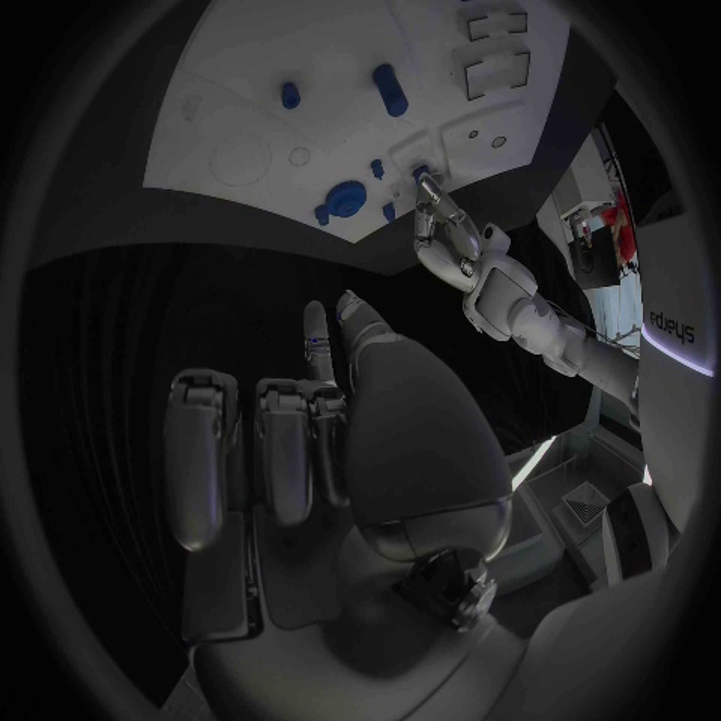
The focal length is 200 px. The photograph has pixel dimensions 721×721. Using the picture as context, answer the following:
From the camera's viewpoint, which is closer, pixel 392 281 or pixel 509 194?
pixel 509 194

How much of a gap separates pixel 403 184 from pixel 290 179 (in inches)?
6.74

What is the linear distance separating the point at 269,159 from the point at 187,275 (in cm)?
75.0

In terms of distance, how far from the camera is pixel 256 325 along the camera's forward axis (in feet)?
2.493

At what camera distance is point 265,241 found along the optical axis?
31.4 cm

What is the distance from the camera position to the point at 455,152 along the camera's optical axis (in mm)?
196

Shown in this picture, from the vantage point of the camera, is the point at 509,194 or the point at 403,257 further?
the point at 403,257

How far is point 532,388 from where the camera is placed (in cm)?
94.2

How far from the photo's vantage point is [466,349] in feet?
3.343

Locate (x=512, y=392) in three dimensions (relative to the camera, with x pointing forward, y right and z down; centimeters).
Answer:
(98.0, 93.3, 15.5)

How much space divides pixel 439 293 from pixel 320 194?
91.9 centimetres

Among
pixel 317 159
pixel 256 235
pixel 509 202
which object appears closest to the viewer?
pixel 317 159

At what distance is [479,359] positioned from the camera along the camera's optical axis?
1007mm

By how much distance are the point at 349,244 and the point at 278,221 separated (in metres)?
0.210

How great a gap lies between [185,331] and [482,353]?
4.639ft

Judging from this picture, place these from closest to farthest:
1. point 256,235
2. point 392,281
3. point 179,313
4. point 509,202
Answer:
point 256,235
point 509,202
point 179,313
point 392,281

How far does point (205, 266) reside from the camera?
2.152 ft

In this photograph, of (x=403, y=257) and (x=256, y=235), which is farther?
(x=403, y=257)

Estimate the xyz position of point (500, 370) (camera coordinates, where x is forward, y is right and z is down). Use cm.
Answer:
(98.2, 83.1, 4.7)

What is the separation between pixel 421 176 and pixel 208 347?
31.33 inches

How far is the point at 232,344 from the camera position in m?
0.701

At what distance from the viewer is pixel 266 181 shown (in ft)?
0.607

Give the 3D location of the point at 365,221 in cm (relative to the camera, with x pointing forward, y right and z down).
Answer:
(35.6, 2.0, -21.5)
